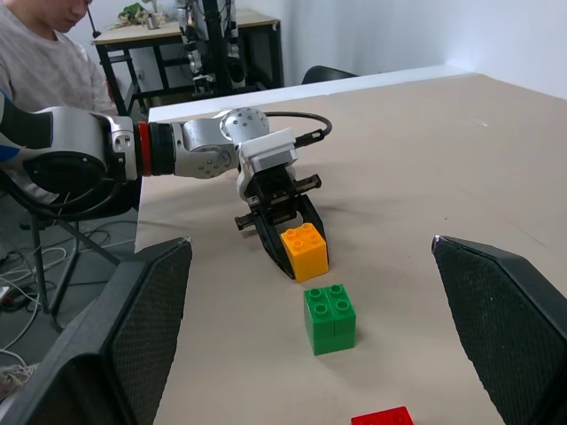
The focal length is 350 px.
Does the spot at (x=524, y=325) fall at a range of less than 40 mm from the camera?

No

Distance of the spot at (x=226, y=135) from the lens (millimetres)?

376 mm

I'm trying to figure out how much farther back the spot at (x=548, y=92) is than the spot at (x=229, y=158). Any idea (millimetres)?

321 mm

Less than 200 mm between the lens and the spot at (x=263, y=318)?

No

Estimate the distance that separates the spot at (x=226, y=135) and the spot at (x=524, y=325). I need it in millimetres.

342 mm

